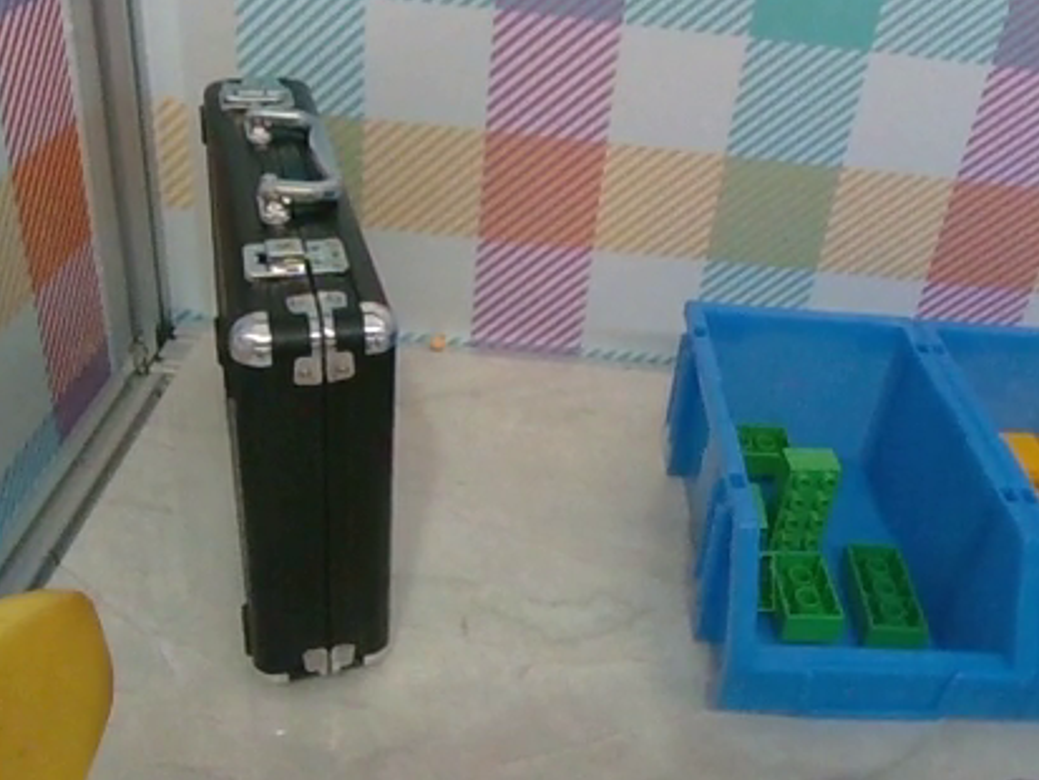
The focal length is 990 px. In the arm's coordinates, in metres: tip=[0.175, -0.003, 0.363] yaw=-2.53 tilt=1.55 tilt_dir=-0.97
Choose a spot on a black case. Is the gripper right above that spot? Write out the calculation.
Black case: pixel (305, 393)
Going straight down, the gripper lands: below the picture
Offset right in the picture ≈ -0.093 m
Offset up in the picture ≈ 0.258 m
Picture right, in the arm's axes = (cos(yaw), sin(yaw)) = (cos(-2.53), sin(-2.53)) = (-0.819, -0.574)
Picture up, in the arm's axes = (-sin(yaw), cos(yaw)) = (0.574, -0.819)
Move = offset right * picture right + offset up * picture up = -0.093 * (-0.819, -0.574) + 0.258 * (0.574, -0.819) = (0.224, -0.158) m
Target = tip + move = (0.175, -0.003) + (0.224, -0.158) = (0.399, -0.161) m
Distance to move = sqrt(0.224^2 + (-0.158)^2) = 0.274 m
Lined up (within 0.02 m)? 0.274 >= 0.02, so no
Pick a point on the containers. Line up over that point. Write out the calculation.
Containers: pixel (884, 683)
Going straight down, the gripper lands: below the picture
Offset right in the picture ≈ 0.181 m
Offset up in the picture ≈ 0.264 m
Picture right, in the arm's axes = (cos(yaw), sin(yaw)) = (cos(-2.53), sin(-2.53)) = (-0.819, -0.574)
Picture up, in the arm's axes = (-sin(yaw), cos(yaw)) = (0.574, -0.819)
Move = offset right * picture right + offset up * picture up = 0.181 * (-0.819, -0.574) + 0.264 * (0.574, -0.819) = (0.003, -0.320) m
Target = tip + move = (0.175, -0.003) + (0.003, -0.320) = (0.178, -0.323) m
Distance to move = sqrt(0.003^2 + (-0.320)^2) = 0.320 m
Lined up already (within 0.02 m)? 0.320 >= 0.02, so no
